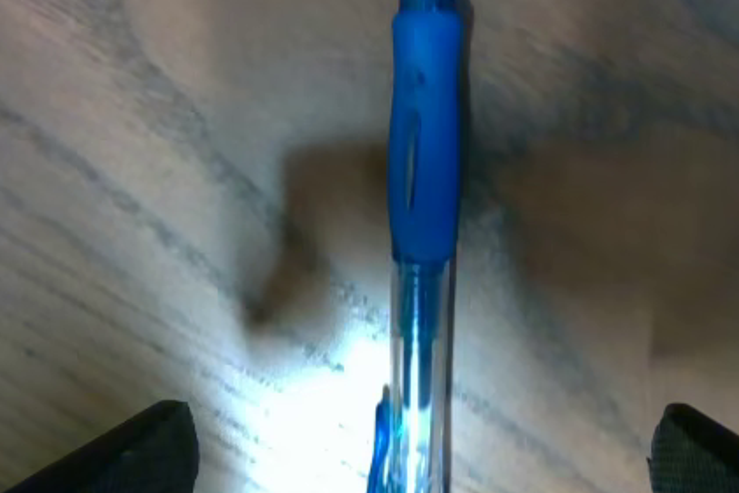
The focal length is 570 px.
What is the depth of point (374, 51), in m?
0.098
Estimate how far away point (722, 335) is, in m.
0.107
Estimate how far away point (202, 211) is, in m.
0.108
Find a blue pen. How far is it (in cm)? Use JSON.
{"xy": [408, 488], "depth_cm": 11.3}
